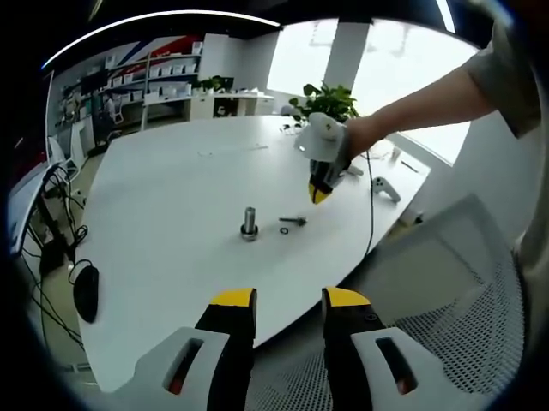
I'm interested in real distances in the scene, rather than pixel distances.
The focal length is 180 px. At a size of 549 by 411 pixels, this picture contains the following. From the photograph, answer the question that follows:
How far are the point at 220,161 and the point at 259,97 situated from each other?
3.04 metres

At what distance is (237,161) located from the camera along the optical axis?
597 mm

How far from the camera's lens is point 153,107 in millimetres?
3076

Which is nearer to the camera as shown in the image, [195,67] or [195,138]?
[195,138]

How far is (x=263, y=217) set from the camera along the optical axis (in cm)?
40.4

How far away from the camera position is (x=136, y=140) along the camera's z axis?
64.5 centimetres

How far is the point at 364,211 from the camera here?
0.51m

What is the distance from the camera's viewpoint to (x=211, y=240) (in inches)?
12.86

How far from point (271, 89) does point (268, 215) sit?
461.6 centimetres

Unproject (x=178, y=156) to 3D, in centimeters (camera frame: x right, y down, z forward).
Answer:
(-39.3, -19.4, 56.6)

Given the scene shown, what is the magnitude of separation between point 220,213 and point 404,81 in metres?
3.21

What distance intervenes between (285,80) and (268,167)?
411.2 cm

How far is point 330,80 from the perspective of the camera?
2.71 m

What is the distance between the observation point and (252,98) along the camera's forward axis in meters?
3.02

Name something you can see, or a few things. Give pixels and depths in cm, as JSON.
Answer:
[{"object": "tabletop", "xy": [171, 223], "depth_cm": 33.2}, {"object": "washer", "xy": [284, 229], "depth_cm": 38.7}, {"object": "stud", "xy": [250, 220], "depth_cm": 32.2}]

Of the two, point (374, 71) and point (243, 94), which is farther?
point (243, 94)

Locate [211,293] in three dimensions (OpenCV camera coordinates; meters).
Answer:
(-0.116, 0.132, 0.246)

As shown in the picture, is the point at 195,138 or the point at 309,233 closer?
the point at 309,233
